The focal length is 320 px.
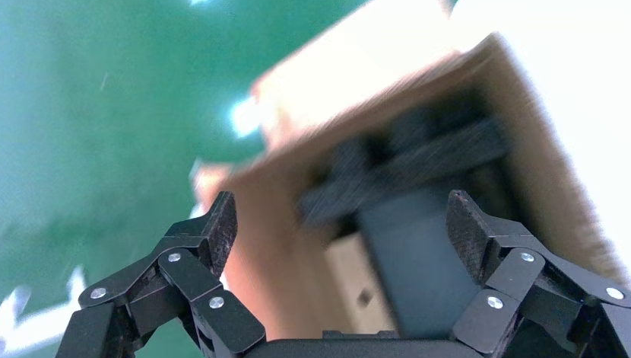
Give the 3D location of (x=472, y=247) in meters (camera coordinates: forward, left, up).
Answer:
(0.131, -0.062, -0.027)

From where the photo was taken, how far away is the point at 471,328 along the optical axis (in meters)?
0.077

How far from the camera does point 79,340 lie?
77 millimetres

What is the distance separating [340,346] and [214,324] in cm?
3.1

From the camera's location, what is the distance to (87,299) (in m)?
0.090

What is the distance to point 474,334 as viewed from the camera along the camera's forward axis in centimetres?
7.6

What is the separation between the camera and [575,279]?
3.84 inches

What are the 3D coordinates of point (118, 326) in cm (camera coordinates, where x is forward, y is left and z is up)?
(8.8, 5.3, -4.0)

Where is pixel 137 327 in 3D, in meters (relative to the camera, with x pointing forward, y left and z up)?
(0.099, 0.054, -0.045)

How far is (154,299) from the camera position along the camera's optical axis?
0.324 ft

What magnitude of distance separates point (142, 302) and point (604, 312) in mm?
124

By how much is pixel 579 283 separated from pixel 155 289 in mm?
123

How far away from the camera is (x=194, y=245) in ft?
0.375

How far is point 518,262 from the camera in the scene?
0.333 feet

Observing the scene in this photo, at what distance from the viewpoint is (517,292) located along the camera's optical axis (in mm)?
89
